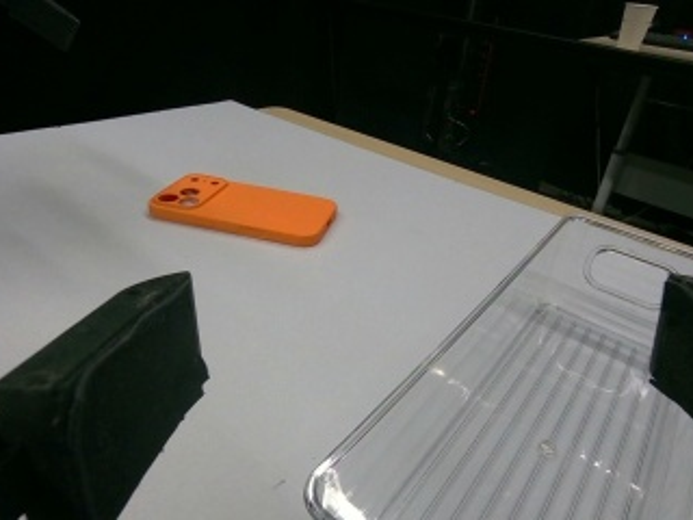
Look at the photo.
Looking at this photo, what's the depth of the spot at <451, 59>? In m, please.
1.96 metres
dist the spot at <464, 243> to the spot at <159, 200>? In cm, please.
26 centimetres
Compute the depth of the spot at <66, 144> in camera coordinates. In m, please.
0.53 metres
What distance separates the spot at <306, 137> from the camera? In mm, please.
609 millimetres
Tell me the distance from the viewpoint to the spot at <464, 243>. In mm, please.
405 millimetres
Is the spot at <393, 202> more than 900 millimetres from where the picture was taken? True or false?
false
